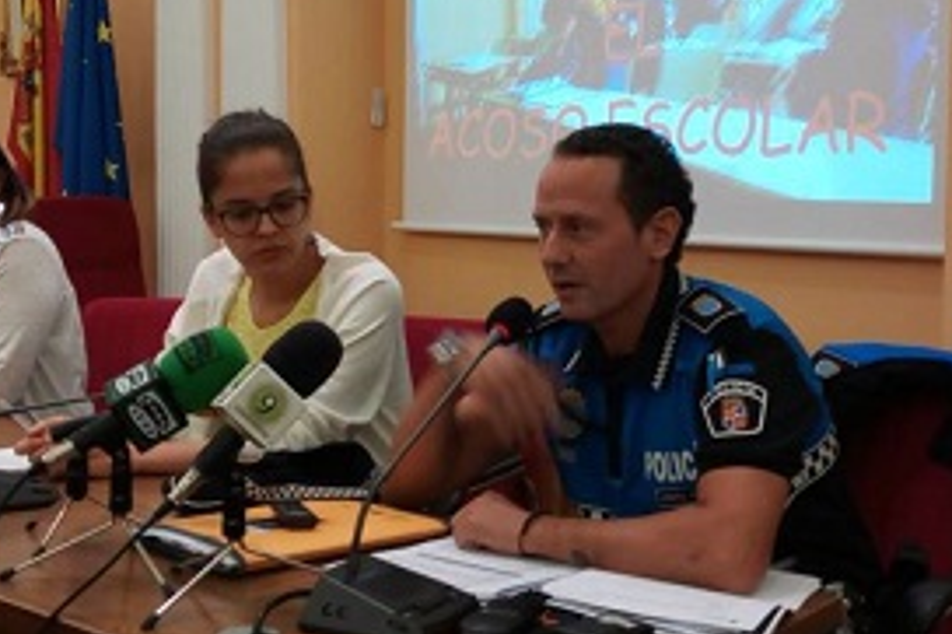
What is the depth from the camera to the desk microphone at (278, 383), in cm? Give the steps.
Opposite edges: (332, 329), (234, 432)
Physical size across the view ≈ 13.0 cm
Size in the image = √((332 − 234)² + (432 − 329)²) = 142 px
Focal length ≈ 1360 px
Depth = focal length × physical size / size in the image = 1360 × 13.0 / 142 = 124.5 cm
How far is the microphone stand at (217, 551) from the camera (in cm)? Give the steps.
Opposite edges: (239, 474), (144, 631)
Physical size across the view ≈ 17.5 cm
Size in the image = √((239 − 144)² + (631 − 474)²) = 184 px
Depth = focal length × physical size / size in the image = 1360 × 17.5 / 184 = 129.3 cm
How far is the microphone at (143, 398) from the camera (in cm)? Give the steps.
Opposite edges: (44, 465), (237, 337)
Physical size across the view ≈ 21.3 cm
Size in the image = √((237 − 44)² + (465 − 337)²) = 232 px
Depth = focal length × physical size / size in the image = 1360 × 21.3 / 232 = 124.9 cm
